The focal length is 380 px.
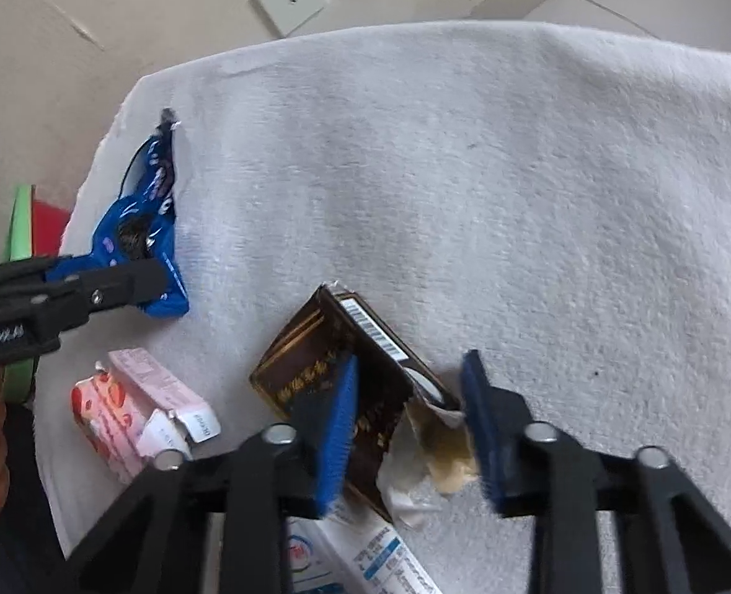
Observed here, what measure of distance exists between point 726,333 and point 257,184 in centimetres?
22.0

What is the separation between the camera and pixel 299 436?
0.08 m

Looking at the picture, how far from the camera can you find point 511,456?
0.236ft

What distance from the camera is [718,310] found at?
93 mm

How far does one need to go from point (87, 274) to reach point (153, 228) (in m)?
0.04

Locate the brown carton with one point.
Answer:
[338,372]

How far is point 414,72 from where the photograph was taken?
0.525 ft

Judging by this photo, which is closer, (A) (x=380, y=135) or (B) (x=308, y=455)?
(B) (x=308, y=455)

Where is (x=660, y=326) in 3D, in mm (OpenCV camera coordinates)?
(101, 13, 104)

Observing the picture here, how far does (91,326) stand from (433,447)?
26.2cm

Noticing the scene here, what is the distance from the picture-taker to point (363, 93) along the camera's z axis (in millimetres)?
170

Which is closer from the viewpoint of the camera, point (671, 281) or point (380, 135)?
point (671, 281)

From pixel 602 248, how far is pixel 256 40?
1.662 ft

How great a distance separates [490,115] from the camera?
14.2cm

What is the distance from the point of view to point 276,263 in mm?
171

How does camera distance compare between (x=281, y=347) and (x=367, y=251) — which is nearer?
(x=281, y=347)

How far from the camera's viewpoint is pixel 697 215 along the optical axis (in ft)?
0.33

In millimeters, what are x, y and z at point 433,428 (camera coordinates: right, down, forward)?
(18, 37, 101)
